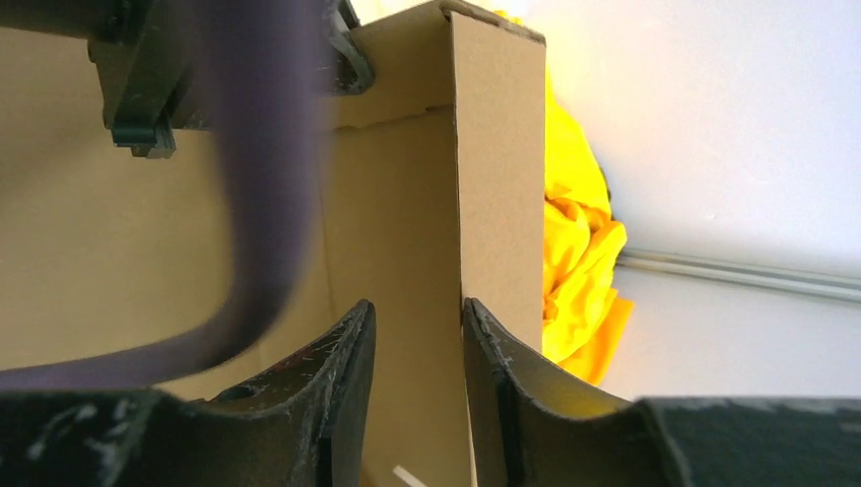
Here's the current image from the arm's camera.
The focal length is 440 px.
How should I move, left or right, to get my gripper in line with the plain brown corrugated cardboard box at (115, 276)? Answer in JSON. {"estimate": "left"}
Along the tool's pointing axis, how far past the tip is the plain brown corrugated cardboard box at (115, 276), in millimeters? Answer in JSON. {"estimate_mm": 54}
